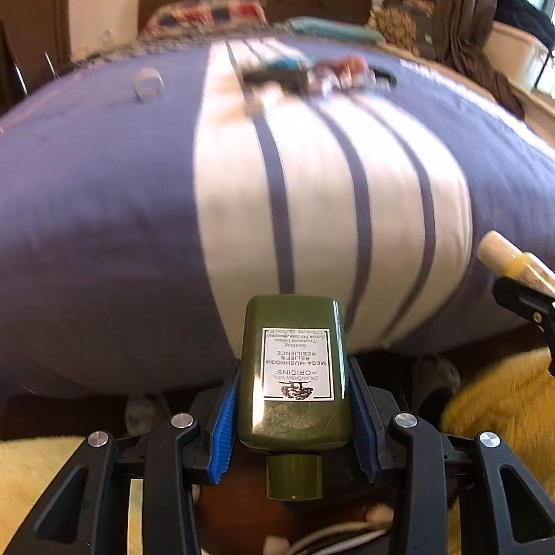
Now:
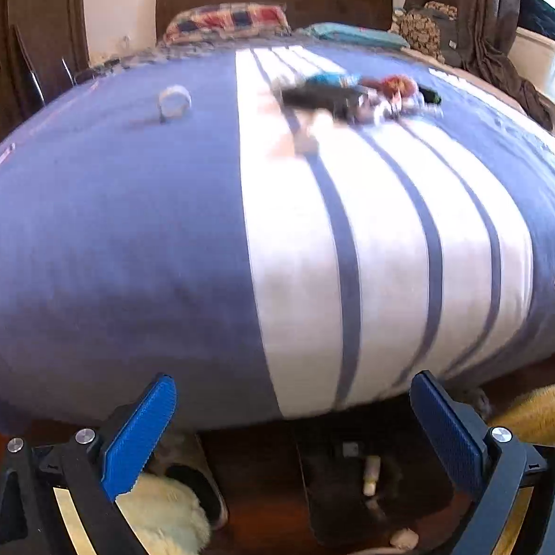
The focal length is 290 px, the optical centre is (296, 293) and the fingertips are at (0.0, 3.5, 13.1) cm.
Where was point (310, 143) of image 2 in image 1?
[257, 108]
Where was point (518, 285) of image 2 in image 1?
[455, 225]
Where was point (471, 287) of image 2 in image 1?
[400, 218]
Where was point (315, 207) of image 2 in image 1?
[254, 152]
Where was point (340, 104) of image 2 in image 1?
[292, 80]
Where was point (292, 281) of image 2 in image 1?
[230, 205]
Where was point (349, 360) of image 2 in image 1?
[285, 281]
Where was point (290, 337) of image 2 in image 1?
[229, 256]
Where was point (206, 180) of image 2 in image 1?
[168, 140]
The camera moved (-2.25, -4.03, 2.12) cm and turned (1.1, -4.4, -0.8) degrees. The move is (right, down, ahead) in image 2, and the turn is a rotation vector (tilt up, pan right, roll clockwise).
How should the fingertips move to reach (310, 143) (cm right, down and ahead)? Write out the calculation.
Match in image 1: (257, 108)
Lens distortion: too large to triangulate
Depth by eye ≈ 17.4 cm
Right of the camera ≈ 1.0 cm
Down from the camera ≈ -10.0 cm
From the fingertips = (right, down, depth) − fingertips = (1.0, -10.0, 17.4) − (0.0, 3.5, 13.1) = (1.0, -13.5, 4.3) cm
Between the fingers? no
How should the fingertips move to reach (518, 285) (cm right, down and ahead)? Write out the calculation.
Match in image 1: (455, 225)
Lens distortion: too large to triangulate
Depth by eye ≈ 16.1 cm
Right of the camera ≈ 15.8 cm
Down from the camera ≈ -0.6 cm
From the fingertips = (right, down, depth) − fingertips = (15.8, -0.6, 16.1) − (0.0, 3.5, 13.1) = (15.8, -4.1, 3.0) cm
Between the fingers? no
